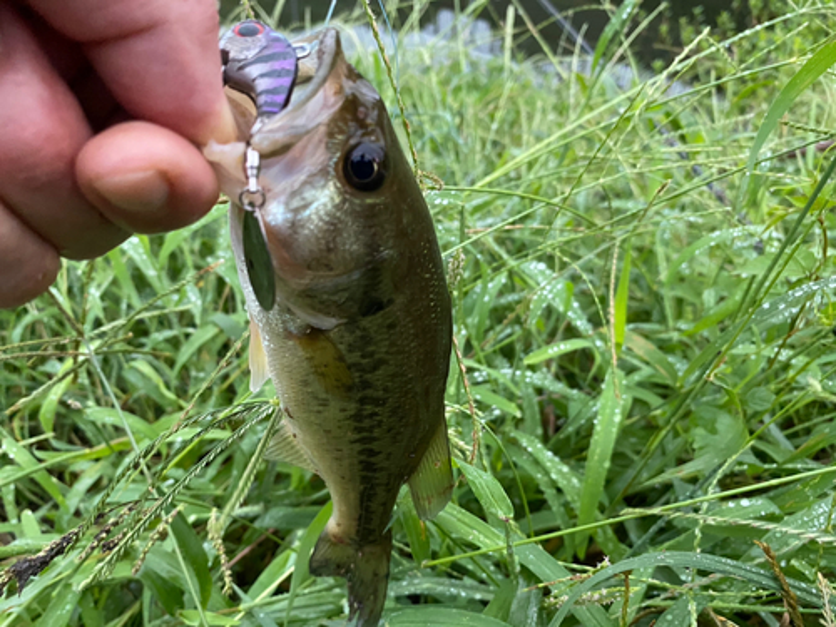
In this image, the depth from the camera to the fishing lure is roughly 14.9 centimeters.
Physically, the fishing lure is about 6.0 centimeters in length.
